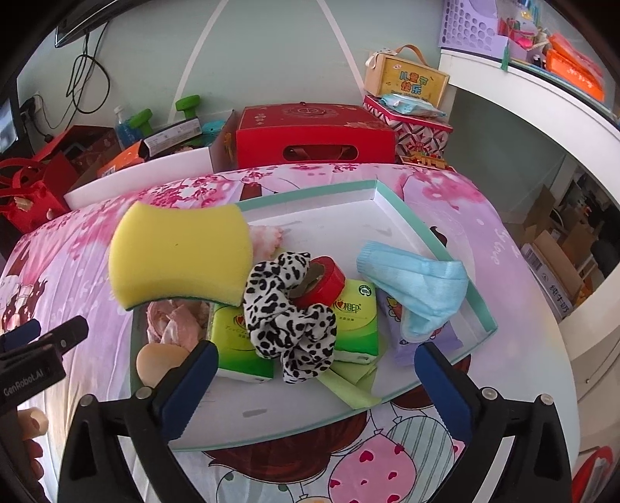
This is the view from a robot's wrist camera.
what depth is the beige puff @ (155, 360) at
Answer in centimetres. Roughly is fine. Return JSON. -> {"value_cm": 13}
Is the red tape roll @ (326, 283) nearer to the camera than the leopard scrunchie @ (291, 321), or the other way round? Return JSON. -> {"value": "leopard scrunchie"}
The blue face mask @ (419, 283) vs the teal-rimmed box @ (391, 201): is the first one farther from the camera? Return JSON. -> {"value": false}
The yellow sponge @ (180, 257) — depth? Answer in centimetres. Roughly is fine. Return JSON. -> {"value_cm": 13}
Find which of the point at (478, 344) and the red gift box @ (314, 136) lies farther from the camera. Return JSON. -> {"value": "red gift box @ (314, 136)"}
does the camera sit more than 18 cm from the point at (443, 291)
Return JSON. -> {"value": false}
